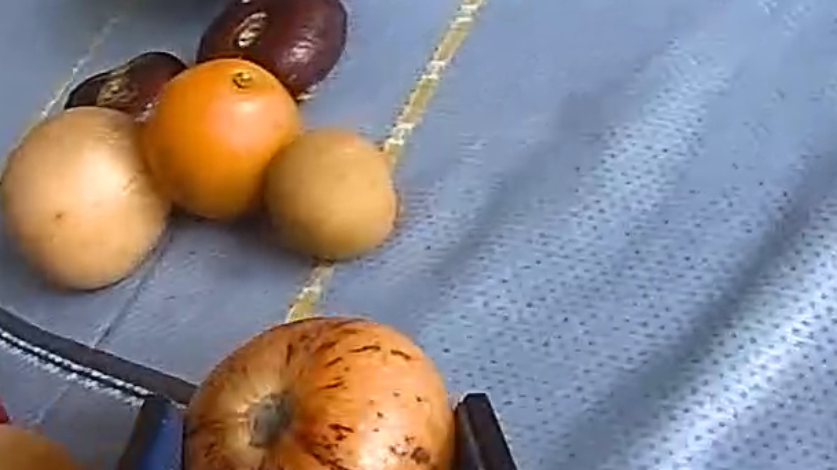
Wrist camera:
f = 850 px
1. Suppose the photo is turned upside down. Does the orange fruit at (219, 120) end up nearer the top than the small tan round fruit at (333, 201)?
No.
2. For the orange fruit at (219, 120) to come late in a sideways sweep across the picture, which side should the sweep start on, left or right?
Right.
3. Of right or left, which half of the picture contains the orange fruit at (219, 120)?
Left.
